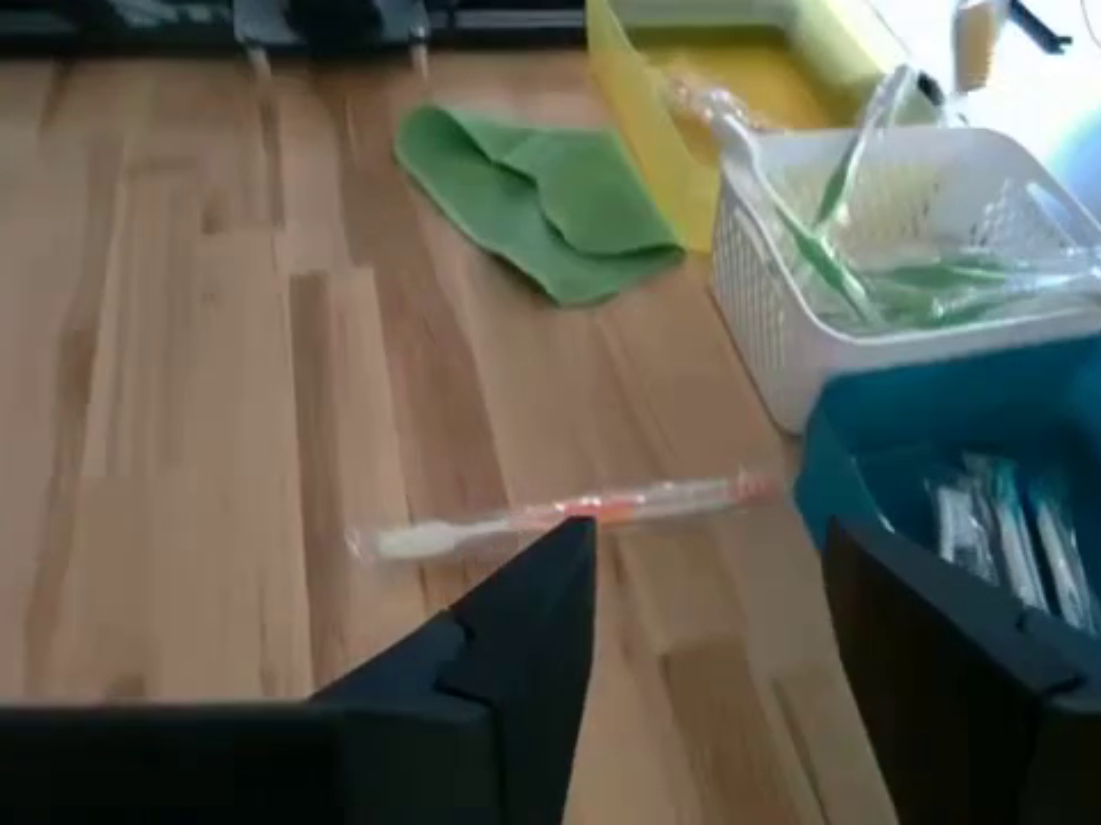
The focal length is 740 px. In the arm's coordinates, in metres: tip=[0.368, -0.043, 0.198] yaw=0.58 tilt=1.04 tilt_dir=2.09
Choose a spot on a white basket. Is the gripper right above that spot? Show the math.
White basket: at (822, 344)
Spot straight below the gripper: (622, 815)
Error right in the picture ≈ 0.076 m
Error up in the picture ≈ 0.170 m
Picture right, in the arm's axes = (cos(yaw), sin(yaw)) = (cos(0.58), sin(0.58)) = (0.836, 0.548)
Picture up, in the arm's axes = (-sin(yaw), cos(yaw)) = (-0.548, 0.836)
Move = error right * picture right + error up * picture up = 0.076 * (0.836, 0.548) + 0.170 * (-0.548, 0.836) = (-0.030, 0.184) m
Goal = tip + move = (0.368, -0.043) + (-0.030, 0.184) = (0.338, 0.141) m
Length of the move = sqrt((-0.030)^2 + 0.184^2) = 0.186 m
Lined up (within 0.02 m)? 0.186 >= 0.02, so no
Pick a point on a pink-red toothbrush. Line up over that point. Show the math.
Pink-red toothbrush: at (615, 509)
Spot straight below the gripper: (622, 815)
Error right in the picture ≈ -0.008 m
Error up in the picture ≈ 0.127 m
Picture right, in the arm's axes = (cos(yaw), sin(yaw)) = (cos(0.58), sin(0.58)) = (0.836, 0.548)
Picture up, in the arm's axes = (-sin(yaw), cos(yaw)) = (-0.548, 0.836)
Move = error right * picture right + error up * picture up = -0.008 * (0.836, 0.548) + 0.127 * (-0.548, 0.836) = (-0.076, 0.102) m
Goal = tip + move = (0.368, -0.043) + (-0.076, 0.102) = (0.292, 0.059) m
Length of the move = sqrt((-0.076)^2 + 0.102^2) = 0.127 m
Lined up to begin with (within 0.02 m)? 0.127 >= 0.02, so no
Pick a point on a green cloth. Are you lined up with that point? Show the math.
Green cloth: at (547, 195)
Spot straight below the gripper: (622, 815)
Error right in the picture ≈ -0.059 m
Error up in the picture ≈ 0.334 m
Picture right, in the arm's axes = (cos(yaw), sin(yaw)) = (cos(0.58), sin(0.58)) = (0.836, 0.548)
Picture up, in the arm's axes = (-sin(yaw), cos(yaw)) = (-0.548, 0.836)
Move = error right * picture right + error up * picture up = -0.059 * (0.836, 0.548) + 0.334 * (-0.548, 0.836) = (-0.232, 0.247) m
Goal = tip + move = (0.368, -0.043) + (-0.232, 0.247) = (0.136, 0.204) m
Length of the move = sqrt((-0.232)^2 + 0.247^2) = 0.339 m
Lined up (within 0.02 m)? 0.339 >= 0.02, so no
